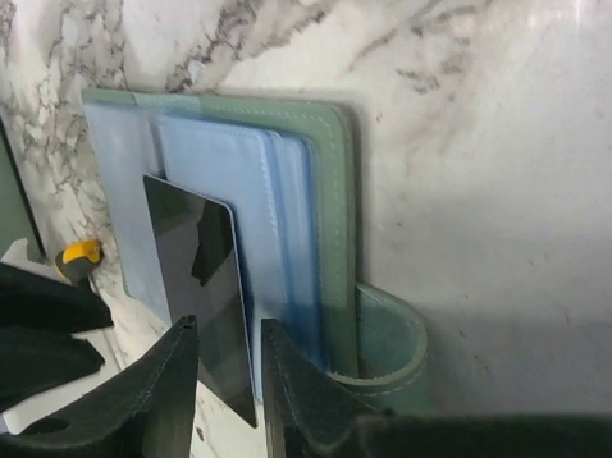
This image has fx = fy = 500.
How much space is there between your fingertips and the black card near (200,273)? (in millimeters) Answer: 31
